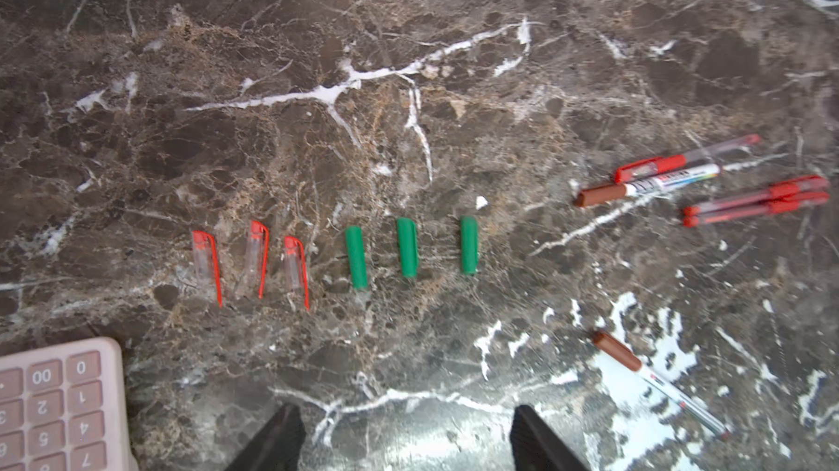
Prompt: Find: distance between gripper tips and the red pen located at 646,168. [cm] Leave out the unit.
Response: 29.2

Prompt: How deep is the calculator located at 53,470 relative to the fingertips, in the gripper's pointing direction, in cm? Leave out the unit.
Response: 5.0

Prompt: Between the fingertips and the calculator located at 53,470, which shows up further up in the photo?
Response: the fingertips

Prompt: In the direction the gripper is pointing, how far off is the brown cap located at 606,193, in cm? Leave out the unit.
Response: 18.5

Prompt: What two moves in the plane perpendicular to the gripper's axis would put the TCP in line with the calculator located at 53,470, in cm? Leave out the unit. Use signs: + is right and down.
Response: -20.6, 10.7

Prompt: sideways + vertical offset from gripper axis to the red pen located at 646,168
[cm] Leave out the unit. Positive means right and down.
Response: 21.1, -2.3

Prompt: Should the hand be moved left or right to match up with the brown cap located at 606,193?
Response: right

